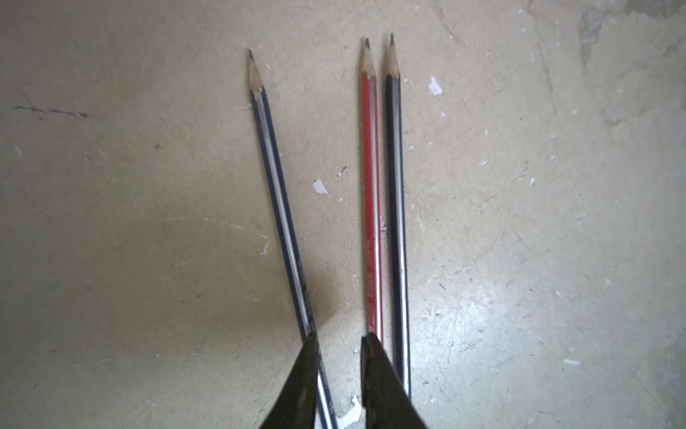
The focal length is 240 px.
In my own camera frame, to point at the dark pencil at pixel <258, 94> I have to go up.
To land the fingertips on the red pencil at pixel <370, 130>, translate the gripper 1.3 cm right, 6.9 cm up and 5.4 cm forward.
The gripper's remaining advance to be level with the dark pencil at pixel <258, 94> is 5.9 cm.
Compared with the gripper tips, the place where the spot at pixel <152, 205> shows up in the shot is higher.
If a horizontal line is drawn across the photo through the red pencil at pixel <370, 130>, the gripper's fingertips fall below it.
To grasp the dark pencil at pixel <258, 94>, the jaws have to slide left.
